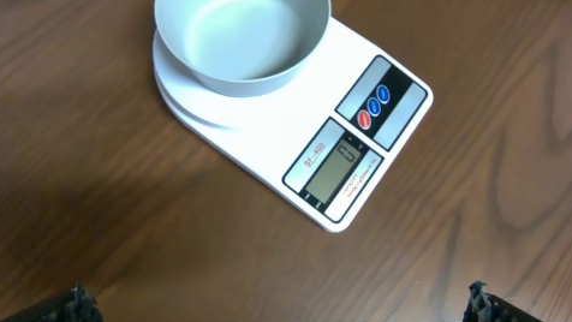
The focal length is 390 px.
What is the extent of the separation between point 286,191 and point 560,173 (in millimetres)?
240

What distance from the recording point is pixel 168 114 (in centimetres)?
33.2

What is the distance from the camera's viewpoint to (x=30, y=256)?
0.29 meters

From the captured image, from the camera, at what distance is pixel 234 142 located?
0.998 feet

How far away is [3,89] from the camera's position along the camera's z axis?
0.33m

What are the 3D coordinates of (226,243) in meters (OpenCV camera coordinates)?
(-0.046, 0.064, 0.300)

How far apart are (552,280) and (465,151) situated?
0.12 meters

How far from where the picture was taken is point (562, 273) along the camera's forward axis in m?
0.31

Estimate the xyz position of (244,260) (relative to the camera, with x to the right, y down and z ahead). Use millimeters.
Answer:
(-32, 76, 297)

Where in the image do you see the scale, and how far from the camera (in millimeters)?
[359,157], 311 millimeters

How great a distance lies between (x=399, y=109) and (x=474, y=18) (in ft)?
0.46

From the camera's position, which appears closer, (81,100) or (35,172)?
(35,172)

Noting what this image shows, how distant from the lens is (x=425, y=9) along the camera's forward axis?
1.250 feet

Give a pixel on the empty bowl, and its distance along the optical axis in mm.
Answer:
[243,21], 315 mm

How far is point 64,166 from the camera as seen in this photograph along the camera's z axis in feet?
1.03

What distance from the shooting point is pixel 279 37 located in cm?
31.3

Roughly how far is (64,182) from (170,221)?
92 millimetres

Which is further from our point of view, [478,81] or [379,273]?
[478,81]

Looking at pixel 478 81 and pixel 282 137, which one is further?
pixel 478 81
